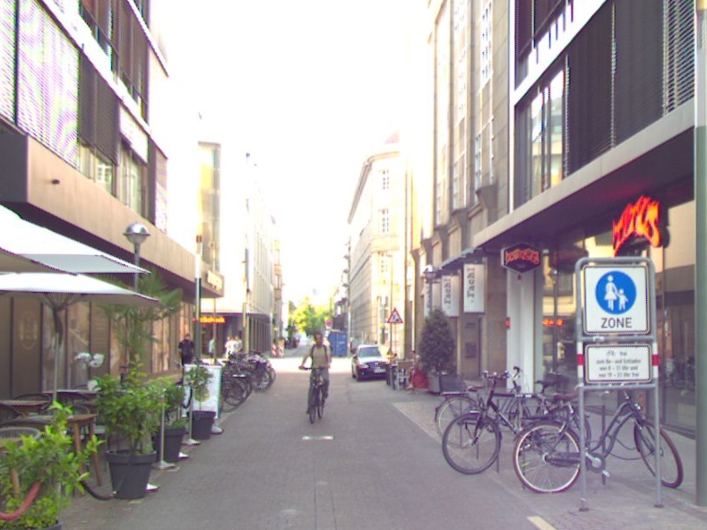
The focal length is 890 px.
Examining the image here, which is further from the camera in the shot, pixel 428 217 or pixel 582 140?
pixel 428 217

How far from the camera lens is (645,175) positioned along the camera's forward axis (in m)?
13.0

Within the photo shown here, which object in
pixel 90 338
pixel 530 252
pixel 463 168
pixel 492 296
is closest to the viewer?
pixel 530 252

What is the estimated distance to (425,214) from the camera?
45.2 metres

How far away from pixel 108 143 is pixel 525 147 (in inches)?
441

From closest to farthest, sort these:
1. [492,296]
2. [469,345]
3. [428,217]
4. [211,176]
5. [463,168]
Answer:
[492,296]
[469,345]
[463,168]
[428,217]
[211,176]

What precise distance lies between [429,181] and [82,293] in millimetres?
33840

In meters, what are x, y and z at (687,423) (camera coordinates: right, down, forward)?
(4.99, 2.28, 12.78)

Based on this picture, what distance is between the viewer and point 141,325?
16.7m

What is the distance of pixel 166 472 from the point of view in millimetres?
10781

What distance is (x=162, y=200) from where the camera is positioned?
115 ft

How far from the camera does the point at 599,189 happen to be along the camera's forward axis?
14.4m

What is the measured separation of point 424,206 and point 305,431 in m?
30.1

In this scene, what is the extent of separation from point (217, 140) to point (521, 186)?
168 feet

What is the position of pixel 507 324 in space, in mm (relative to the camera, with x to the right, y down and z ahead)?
(4662, 1728, 26451)

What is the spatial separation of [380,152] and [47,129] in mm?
61879

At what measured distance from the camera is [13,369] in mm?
17934

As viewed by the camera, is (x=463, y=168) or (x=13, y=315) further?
(x=463, y=168)

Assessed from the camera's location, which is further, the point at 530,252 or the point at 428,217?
the point at 428,217

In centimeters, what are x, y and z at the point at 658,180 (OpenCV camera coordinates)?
(470, -127, 1345)

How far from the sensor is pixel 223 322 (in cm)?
7150

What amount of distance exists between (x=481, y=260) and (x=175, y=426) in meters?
17.2

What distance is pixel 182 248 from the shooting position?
39421mm
